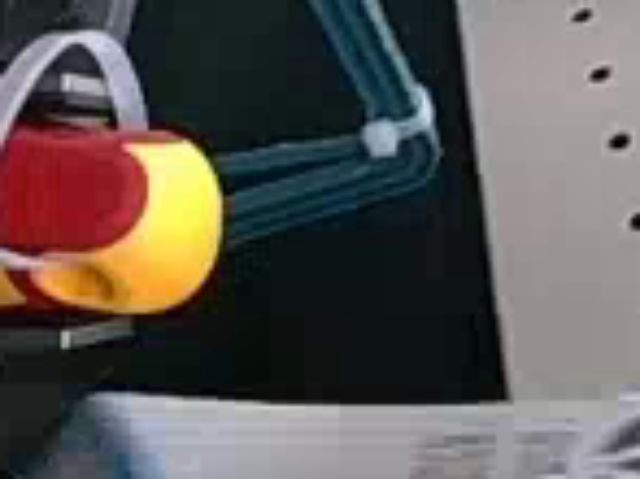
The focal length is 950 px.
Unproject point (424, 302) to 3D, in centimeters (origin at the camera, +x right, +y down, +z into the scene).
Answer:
(2.8, 1.7, 25.1)

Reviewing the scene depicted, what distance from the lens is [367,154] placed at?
23.9 centimetres

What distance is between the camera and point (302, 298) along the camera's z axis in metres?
0.27

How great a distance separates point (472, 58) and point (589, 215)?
82 mm

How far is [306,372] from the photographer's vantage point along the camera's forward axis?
256 millimetres

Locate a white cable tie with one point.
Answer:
[32, 97]

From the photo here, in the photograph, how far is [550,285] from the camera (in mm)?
226

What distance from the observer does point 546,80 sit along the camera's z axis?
0.893 feet

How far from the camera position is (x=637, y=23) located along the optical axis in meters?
0.27

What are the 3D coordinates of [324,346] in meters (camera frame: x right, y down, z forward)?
(0.002, 0.028, 0.258)

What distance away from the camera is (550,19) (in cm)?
29.0

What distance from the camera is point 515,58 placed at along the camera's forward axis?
285mm
